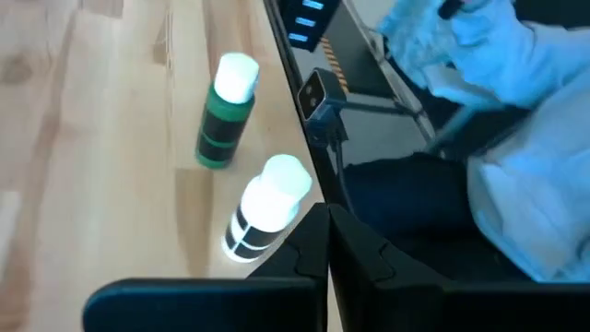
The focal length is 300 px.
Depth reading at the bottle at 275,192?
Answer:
156 mm
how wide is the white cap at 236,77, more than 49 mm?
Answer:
no
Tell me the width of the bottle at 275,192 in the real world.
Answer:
33 mm
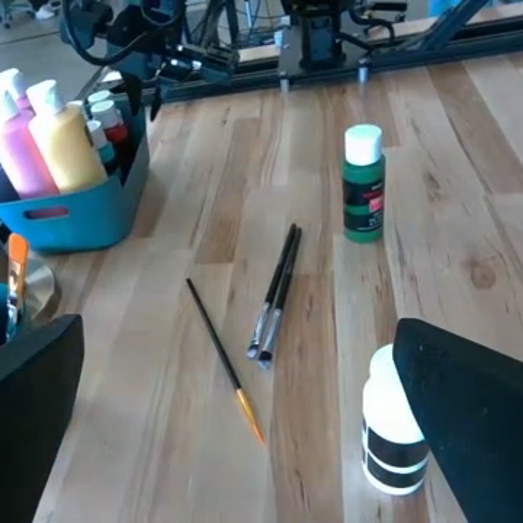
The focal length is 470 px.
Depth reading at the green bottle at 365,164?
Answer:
363 mm
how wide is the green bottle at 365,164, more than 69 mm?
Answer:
no
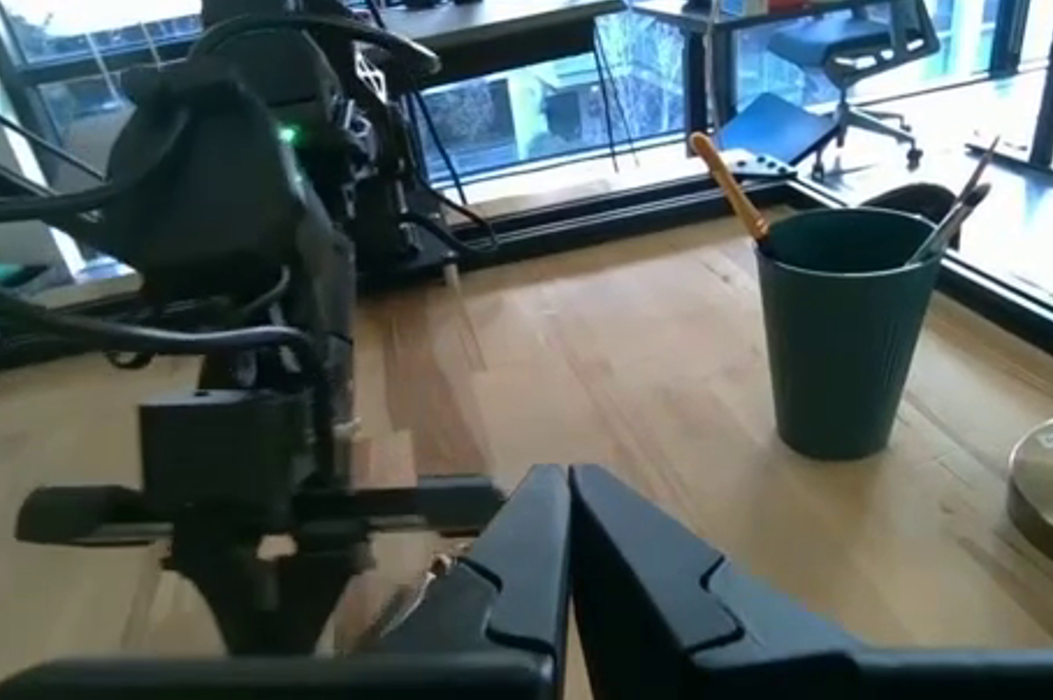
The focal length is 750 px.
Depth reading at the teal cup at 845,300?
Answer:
317 mm
